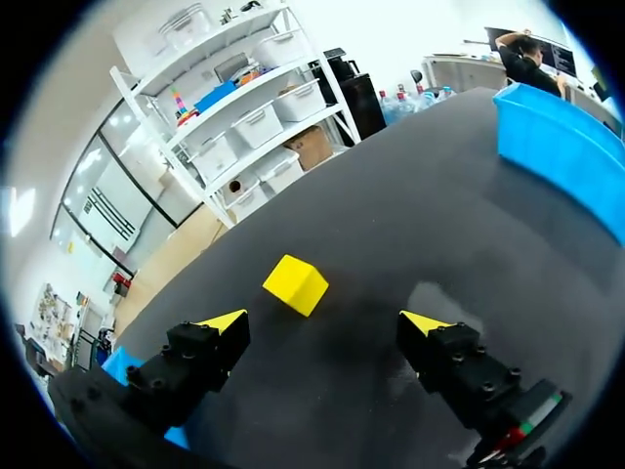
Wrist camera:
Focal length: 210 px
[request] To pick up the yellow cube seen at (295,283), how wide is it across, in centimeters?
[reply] about 4.0 centimeters
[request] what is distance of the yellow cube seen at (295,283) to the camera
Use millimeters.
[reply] about 134 millimeters
